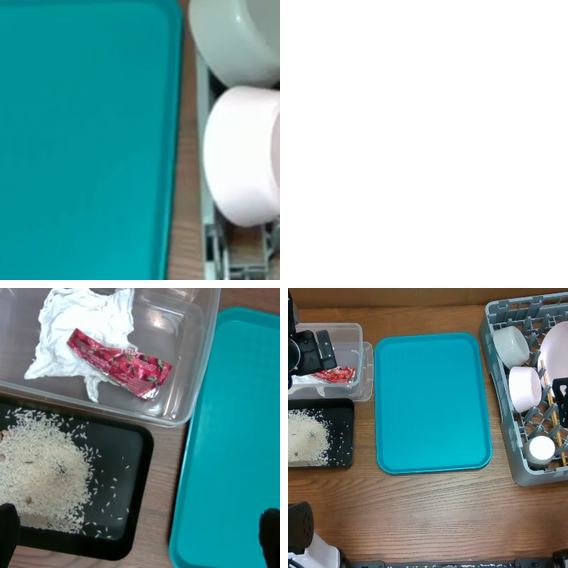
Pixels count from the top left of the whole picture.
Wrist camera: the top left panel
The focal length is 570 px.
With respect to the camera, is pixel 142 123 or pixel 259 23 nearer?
pixel 259 23

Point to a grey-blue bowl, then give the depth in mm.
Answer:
[245, 23], 467 mm

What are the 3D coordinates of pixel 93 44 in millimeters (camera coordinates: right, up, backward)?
(-52, 107, -639)

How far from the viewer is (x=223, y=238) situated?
492 millimetres

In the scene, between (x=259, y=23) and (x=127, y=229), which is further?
(x=127, y=229)

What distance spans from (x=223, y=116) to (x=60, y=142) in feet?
0.71

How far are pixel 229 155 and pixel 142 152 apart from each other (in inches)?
6.34

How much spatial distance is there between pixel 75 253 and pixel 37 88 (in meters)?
0.19

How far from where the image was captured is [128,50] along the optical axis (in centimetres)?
62.9

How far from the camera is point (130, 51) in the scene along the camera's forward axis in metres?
0.63

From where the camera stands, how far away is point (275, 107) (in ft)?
1.42

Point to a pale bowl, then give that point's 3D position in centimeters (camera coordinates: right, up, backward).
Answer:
[263, 155], at (9.1, -1.1, -42.0)

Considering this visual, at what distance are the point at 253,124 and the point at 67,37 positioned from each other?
298 mm

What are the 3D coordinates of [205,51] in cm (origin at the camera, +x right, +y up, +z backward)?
(5.7, 7.6, -48.8)

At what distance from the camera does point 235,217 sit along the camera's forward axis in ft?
1.47

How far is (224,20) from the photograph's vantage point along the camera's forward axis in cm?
47.3

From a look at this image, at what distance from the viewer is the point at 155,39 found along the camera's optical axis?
0.63 m

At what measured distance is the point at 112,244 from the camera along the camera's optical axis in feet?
1.79
